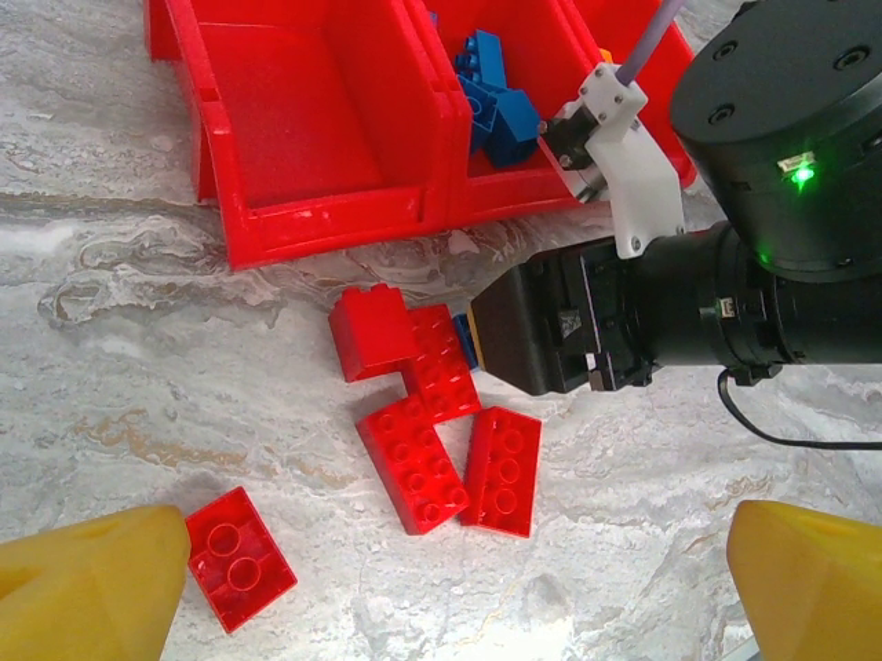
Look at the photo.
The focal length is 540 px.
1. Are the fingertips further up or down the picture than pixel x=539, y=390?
down
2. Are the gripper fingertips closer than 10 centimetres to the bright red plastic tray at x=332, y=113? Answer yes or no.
no
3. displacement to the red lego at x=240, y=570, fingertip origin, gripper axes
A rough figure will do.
left: 9 centimetres / down: 11 centimetres / forward: 9 centimetres
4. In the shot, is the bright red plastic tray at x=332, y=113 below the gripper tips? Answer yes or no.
no
